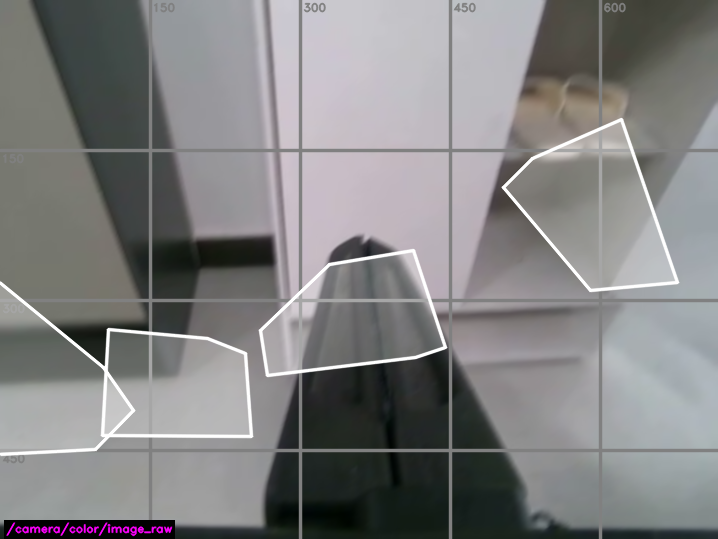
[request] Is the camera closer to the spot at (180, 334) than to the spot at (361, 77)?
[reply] no
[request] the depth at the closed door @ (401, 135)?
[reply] 0.509 meters
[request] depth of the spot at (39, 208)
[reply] 0.509 meters
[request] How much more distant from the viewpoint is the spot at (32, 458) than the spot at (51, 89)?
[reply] 0.210 meters
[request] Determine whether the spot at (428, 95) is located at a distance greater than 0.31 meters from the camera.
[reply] yes
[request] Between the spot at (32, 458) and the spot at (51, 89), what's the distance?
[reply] 0.499 meters
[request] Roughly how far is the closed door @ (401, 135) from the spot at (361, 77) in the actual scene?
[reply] 0.075 meters
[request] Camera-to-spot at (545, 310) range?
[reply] 0.786 meters
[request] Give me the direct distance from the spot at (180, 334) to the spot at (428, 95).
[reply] 0.527 meters
